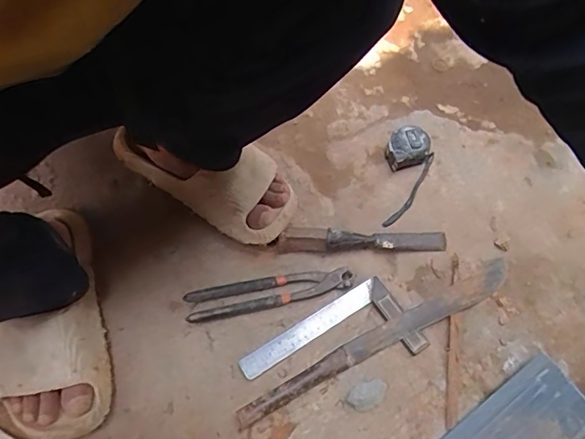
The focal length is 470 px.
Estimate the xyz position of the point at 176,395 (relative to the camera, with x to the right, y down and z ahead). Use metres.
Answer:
(-0.140, 0.213, 0.574)

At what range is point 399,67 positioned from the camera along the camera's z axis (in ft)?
2.733

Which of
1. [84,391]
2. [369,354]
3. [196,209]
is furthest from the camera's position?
[196,209]

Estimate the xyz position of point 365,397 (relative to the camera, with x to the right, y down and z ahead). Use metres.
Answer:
(0.086, 0.209, 0.557)

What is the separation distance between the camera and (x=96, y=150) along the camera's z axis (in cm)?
70.3

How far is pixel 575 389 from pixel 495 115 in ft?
1.465

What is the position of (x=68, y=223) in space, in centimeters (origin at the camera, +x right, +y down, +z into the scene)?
(-30.2, 0.5, 64.0)

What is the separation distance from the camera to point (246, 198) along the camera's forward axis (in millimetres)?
638

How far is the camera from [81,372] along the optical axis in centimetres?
53.9

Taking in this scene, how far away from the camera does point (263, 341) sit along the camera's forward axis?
23.69 inches

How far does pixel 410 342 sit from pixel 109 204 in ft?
1.497

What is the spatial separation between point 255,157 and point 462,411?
1.393 feet

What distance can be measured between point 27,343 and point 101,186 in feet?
0.798

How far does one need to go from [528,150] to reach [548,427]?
40.8cm

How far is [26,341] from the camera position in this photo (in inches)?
20.80

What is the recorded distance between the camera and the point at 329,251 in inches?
26.39

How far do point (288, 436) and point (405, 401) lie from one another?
15.1 centimetres

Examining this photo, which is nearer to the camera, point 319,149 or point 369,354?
point 369,354

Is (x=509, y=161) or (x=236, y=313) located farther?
(x=509, y=161)

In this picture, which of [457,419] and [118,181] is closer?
[457,419]

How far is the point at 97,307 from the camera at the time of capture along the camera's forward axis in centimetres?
60.5

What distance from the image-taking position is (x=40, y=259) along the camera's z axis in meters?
0.505

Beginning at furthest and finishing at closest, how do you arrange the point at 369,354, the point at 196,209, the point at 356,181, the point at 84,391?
the point at 356,181 → the point at 196,209 → the point at 369,354 → the point at 84,391
